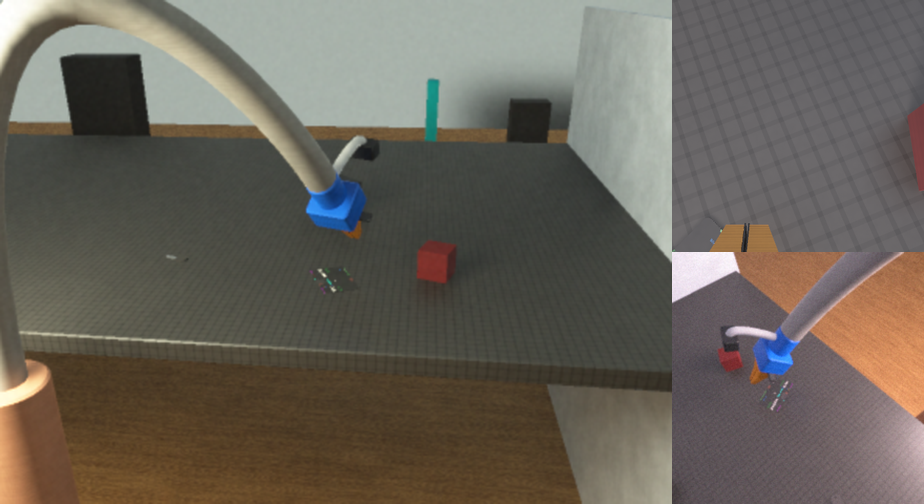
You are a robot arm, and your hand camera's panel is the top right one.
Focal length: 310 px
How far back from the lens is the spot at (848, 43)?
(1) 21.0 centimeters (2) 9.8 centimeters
1
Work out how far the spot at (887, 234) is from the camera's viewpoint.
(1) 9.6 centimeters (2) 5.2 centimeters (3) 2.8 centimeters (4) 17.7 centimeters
4
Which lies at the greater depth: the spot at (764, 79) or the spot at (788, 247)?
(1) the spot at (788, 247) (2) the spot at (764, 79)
2
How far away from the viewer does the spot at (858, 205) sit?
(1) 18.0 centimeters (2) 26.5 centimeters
1
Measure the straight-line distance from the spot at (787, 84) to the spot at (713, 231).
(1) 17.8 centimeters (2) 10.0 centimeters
2
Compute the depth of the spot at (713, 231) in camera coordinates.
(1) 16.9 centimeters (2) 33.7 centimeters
1
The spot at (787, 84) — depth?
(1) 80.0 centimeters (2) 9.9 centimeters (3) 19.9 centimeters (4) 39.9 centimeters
3
